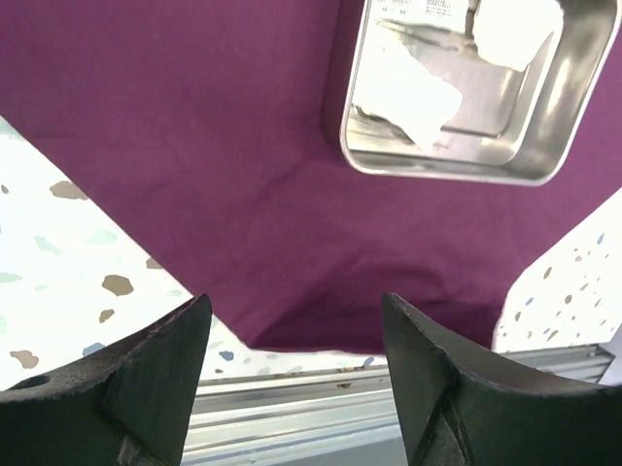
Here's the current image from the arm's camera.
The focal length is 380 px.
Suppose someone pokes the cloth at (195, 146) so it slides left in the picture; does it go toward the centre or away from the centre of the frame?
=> away from the centre
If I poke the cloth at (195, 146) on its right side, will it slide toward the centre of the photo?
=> no
